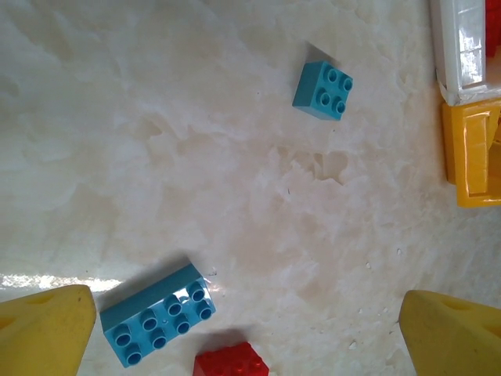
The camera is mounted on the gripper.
Operator: I'm about to grab the blue lego at 162,311. How wide is it? Use cm. Reply in plain English.
Robot: That'd be about 3.6 cm.
